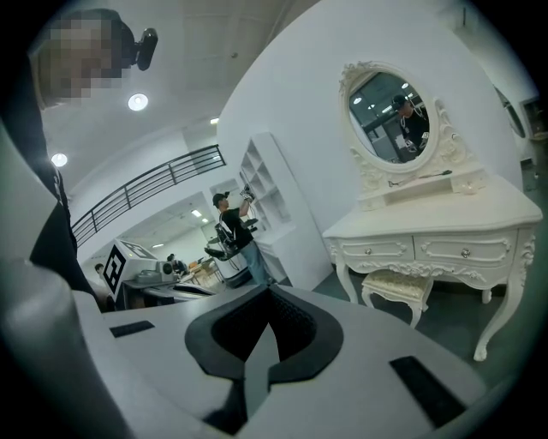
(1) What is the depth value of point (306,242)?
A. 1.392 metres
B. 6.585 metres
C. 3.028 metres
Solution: A
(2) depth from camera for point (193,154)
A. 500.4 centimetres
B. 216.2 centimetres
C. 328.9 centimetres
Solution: C
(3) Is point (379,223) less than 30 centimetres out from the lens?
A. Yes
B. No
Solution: B
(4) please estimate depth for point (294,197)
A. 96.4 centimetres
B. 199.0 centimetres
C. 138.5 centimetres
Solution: C
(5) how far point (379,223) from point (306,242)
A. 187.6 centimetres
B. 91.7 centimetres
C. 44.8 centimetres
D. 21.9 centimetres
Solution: B
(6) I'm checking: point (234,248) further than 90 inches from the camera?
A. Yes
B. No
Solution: B
